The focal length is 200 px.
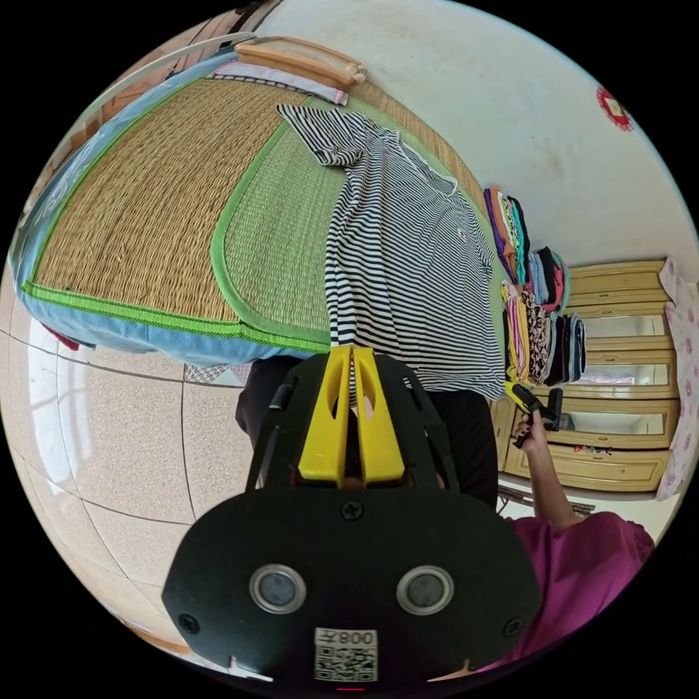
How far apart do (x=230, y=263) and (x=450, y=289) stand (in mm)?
554

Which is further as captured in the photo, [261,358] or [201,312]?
[261,358]

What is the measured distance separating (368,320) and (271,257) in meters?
0.183

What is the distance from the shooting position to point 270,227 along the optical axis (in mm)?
256

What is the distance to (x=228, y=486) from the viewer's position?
0.760 metres

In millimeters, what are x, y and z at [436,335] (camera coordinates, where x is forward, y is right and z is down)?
(483, 208, -49)

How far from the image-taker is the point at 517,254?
2.809ft

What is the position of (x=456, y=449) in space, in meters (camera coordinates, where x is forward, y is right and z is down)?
(0.563, 0.332, 0.301)

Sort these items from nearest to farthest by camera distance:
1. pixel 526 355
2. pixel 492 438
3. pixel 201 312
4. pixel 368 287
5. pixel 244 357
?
1. pixel 201 312
2. pixel 244 357
3. pixel 368 287
4. pixel 492 438
5. pixel 526 355

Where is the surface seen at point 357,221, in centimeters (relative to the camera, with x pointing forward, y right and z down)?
(34.8, 0.8, -25.8)

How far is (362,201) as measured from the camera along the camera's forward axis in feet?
1.186

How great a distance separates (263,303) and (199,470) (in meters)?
0.945

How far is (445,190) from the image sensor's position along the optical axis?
59.2 cm

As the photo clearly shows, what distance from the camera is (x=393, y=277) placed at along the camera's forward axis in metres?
0.403

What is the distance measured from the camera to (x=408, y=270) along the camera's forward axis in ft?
1.426

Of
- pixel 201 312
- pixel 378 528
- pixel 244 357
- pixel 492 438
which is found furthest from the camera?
pixel 492 438

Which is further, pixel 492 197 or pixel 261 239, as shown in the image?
pixel 492 197

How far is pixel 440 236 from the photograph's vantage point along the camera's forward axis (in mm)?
541

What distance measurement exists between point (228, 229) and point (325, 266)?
158 mm

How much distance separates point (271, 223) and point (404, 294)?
0.292 metres

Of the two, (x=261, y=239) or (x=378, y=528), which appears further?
(x=261, y=239)

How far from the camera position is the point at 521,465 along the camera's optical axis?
1613mm

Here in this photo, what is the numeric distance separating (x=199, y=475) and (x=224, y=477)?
12.2 cm
